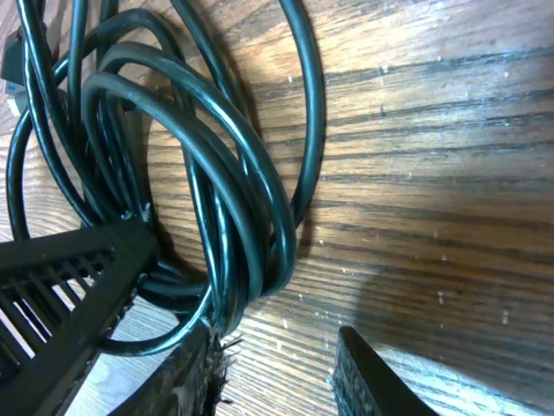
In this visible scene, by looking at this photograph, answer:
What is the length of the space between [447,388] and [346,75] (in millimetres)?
78

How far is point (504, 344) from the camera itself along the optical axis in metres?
0.08

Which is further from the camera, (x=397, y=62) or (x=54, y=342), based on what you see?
(x=54, y=342)

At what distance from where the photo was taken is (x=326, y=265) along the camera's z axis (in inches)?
4.01

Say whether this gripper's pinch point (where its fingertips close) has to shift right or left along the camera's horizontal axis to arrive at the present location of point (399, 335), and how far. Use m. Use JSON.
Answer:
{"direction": "right", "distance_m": 0.030}

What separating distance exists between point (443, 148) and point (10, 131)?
25.5 centimetres

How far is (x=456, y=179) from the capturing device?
0.240 feet

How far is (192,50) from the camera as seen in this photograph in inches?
4.26

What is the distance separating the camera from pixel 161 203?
0.15m

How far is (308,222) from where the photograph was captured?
0.331ft

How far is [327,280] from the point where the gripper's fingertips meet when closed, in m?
0.02

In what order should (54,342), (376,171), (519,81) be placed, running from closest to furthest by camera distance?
(519,81), (376,171), (54,342)

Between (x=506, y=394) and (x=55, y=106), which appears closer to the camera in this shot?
(x=506, y=394)

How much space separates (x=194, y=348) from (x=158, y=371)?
10mm

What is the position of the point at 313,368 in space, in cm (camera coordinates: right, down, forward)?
(1.2, 5.1, 11.9)

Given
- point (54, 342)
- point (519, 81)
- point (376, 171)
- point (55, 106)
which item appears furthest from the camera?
point (55, 106)

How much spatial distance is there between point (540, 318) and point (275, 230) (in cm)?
6.0

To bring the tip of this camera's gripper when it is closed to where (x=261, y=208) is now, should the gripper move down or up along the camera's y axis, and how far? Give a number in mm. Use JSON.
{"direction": "up", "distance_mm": 34}

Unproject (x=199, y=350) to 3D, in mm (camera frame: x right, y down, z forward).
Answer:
(-16, 29, 76)

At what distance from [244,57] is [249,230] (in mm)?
45

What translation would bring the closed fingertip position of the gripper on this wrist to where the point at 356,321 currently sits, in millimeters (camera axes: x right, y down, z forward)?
(20, -3, 7)

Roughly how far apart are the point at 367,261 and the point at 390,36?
0.05 m

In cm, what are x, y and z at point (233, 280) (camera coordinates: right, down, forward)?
(-1.2, 2.0, 10.4)

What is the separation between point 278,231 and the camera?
9.6 centimetres

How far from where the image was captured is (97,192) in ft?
0.47

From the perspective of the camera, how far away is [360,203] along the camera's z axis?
89mm

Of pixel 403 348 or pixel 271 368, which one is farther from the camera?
pixel 271 368
